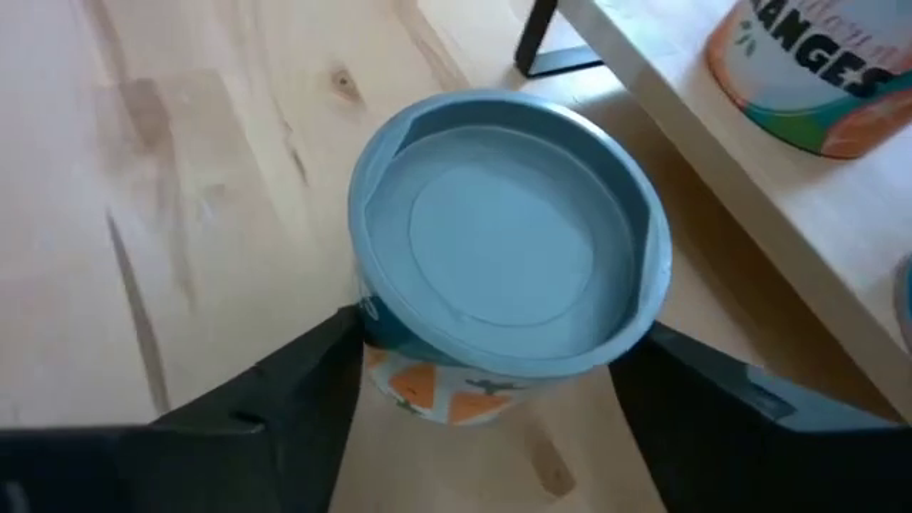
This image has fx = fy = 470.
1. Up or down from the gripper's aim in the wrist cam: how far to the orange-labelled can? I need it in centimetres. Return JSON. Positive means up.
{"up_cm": 2.2}
